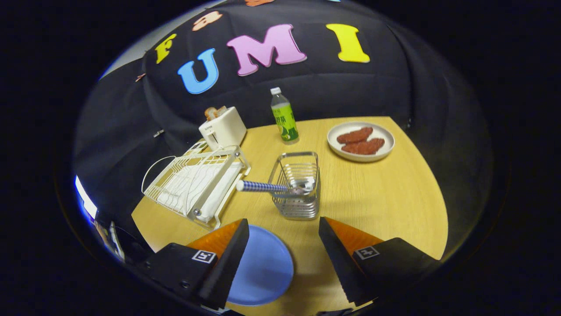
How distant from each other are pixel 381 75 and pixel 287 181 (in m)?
0.711

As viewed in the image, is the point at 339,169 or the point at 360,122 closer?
the point at 339,169

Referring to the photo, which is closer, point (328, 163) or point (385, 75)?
point (328, 163)

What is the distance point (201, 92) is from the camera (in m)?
0.639

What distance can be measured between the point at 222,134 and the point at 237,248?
0.464 m

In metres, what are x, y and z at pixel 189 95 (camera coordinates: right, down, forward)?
(-0.594, -0.489, 0.656)

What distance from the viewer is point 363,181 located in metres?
0.265

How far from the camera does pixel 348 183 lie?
0.899 feet

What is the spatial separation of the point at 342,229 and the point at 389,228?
0.481ft

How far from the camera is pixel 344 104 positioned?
1.931 ft

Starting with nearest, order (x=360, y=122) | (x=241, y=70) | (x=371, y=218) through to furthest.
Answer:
1. (x=371, y=218)
2. (x=360, y=122)
3. (x=241, y=70)

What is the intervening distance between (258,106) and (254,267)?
734 millimetres

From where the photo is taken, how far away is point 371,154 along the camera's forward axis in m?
0.310

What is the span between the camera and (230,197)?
0.334m

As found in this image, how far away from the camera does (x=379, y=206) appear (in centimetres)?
20.6

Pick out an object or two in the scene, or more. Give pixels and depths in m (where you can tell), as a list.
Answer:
- wire basket (295, 182)
- white toaster (222, 128): 0.459 m
- wooden table (372, 206): 0.211 m
- white dish rack (195, 184): 0.420 m
- blue plate (263, 267): 0.168 m
- green bottle (284, 116): 0.397 m

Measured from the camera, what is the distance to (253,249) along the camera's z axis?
0.202m

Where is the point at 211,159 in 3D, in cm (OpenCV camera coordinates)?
(-29.8, -2.2, 52.9)
